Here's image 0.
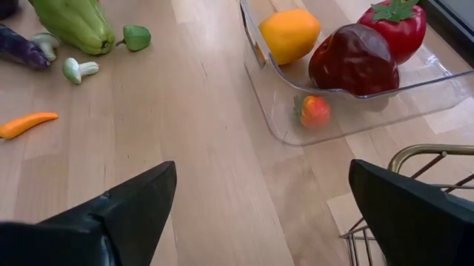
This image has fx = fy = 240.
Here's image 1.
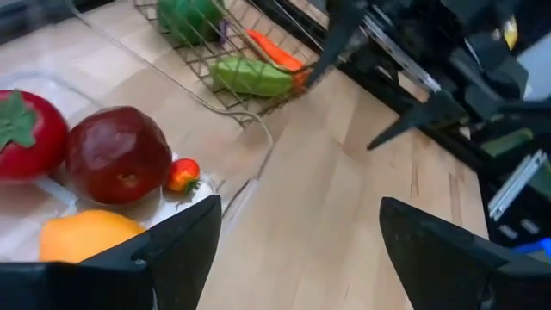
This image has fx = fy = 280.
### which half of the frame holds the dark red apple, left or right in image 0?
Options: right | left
right

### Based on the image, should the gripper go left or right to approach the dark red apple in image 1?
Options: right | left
left

